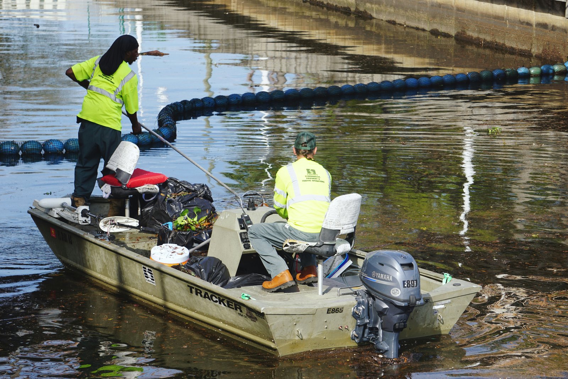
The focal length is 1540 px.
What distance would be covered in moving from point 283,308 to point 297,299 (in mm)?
1319

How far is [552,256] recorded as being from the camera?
1808 centimetres

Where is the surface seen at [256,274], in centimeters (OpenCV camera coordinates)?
(-28, 86, 1564)

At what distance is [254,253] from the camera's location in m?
15.6

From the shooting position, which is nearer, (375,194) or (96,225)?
(96,225)

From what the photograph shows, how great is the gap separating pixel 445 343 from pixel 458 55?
4136 cm

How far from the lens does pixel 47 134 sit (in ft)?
106

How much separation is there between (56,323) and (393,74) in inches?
1315

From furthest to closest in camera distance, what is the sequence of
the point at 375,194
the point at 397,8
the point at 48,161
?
the point at 397,8 → the point at 48,161 → the point at 375,194

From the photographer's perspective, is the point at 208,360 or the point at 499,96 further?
the point at 499,96

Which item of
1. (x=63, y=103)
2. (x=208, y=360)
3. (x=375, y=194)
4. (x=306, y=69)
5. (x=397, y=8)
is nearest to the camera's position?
(x=208, y=360)

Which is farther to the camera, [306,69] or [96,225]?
[306,69]

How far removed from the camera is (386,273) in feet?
41.7

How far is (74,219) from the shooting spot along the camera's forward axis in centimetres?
1825

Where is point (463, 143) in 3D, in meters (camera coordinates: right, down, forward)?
(3.54, -0.91, 30.48)

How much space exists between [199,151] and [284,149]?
64.8 inches

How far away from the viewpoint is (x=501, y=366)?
12656 mm

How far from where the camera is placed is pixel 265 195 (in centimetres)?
2316

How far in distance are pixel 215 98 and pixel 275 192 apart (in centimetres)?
2471

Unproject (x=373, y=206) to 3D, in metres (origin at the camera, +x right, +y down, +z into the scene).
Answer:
(1.28, 0.24, 22.16)

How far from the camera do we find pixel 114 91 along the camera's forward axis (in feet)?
60.5

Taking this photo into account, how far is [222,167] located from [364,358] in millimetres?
14013

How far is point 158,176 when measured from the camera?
18484 millimetres
